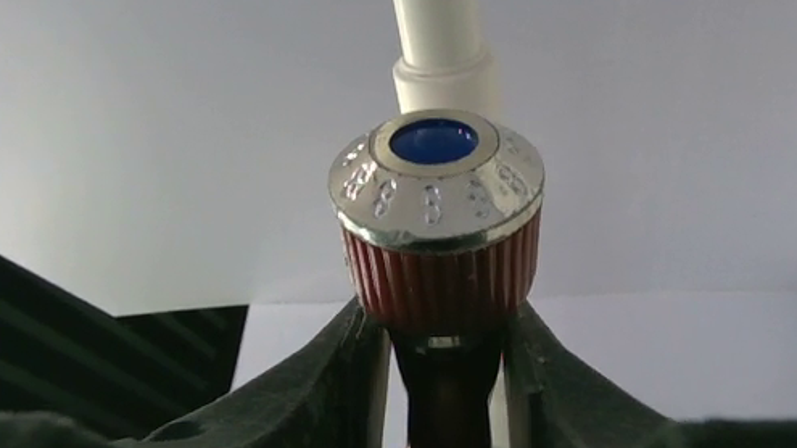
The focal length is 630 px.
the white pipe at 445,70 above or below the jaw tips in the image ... Above.
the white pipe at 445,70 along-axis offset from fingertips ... 3 inches.
